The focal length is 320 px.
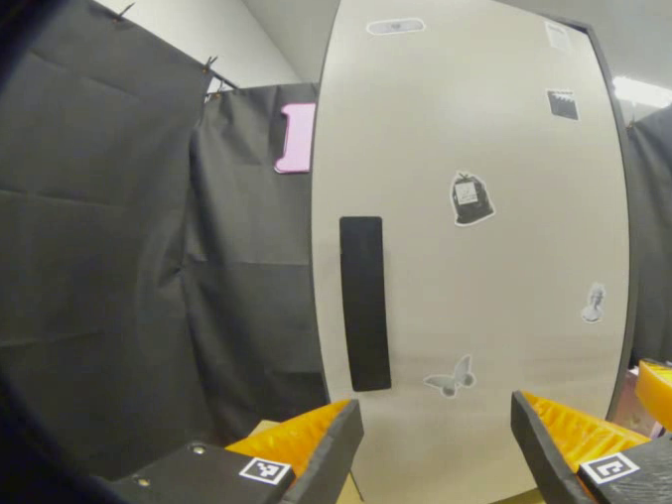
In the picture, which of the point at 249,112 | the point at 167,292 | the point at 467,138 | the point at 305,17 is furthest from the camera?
the point at 305,17

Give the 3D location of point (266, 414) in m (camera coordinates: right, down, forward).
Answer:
(-0.289, 0.630, 0.969)

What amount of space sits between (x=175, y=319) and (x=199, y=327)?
9.3 centimetres

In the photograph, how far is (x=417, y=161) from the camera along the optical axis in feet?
0.845

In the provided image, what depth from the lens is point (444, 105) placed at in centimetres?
25.5

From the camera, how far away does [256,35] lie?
6.084 ft

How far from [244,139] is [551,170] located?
1094 mm

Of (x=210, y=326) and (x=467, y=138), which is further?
(x=210, y=326)

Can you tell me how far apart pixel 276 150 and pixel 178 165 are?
376 millimetres

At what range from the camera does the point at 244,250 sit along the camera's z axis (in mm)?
1012

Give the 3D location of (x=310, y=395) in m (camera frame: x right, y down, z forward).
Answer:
(-0.117, 0.525, 0.949)

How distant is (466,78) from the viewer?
0.829 ft

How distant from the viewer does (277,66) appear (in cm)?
223.8

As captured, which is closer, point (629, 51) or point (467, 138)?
point (467, 138)

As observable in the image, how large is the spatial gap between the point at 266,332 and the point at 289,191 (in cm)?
52.2

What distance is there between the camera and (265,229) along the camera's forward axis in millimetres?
1028

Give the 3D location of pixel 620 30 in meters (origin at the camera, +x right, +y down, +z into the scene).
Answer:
(1.881, -1.911, 1.023)

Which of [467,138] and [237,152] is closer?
[467,138]

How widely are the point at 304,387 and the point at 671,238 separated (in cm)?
134.3

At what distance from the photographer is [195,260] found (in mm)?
1013

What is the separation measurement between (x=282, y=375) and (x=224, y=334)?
23.5cm

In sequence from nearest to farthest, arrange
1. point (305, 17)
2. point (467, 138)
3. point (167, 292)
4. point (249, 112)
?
point (467, 138) → point (167, 292) → point (249, 112) → point (305, 17)

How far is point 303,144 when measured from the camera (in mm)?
1086
